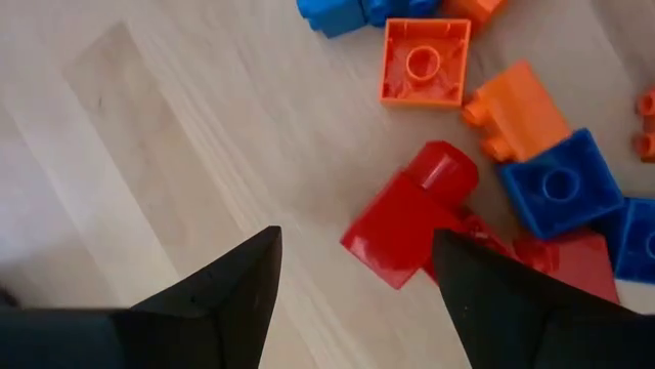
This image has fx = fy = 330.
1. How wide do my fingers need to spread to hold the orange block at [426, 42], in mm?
About 32 mm
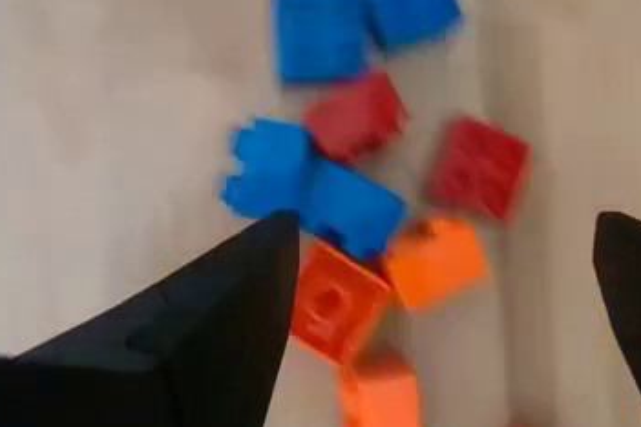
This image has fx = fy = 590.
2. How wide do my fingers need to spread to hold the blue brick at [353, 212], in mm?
About 34 mm
